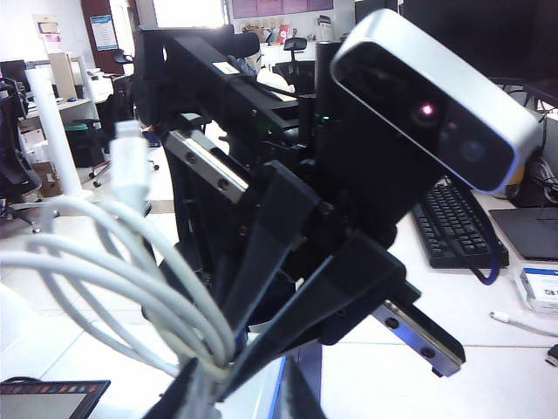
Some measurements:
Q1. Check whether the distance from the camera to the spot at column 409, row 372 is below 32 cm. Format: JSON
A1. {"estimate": false}

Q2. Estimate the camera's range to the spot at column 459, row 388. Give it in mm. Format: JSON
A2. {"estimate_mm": 501}

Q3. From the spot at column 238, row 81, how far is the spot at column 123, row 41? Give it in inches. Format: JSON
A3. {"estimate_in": 238.0}

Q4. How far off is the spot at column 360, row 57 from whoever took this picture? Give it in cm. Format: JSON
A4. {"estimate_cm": 13.7}

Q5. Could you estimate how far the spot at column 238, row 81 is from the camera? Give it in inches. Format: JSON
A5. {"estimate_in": 14.6}

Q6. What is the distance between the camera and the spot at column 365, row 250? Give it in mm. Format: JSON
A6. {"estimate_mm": 155}

